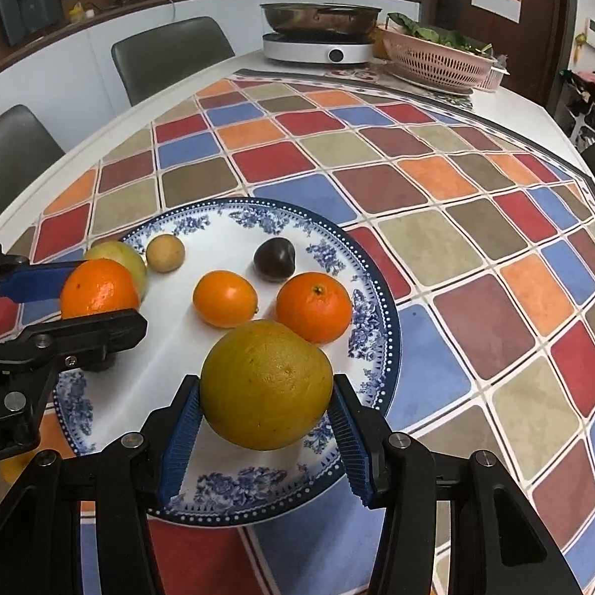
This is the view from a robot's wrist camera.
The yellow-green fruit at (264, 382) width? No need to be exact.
It's about 5 cm across.
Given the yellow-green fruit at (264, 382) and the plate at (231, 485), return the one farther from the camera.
The plate lies farther out.
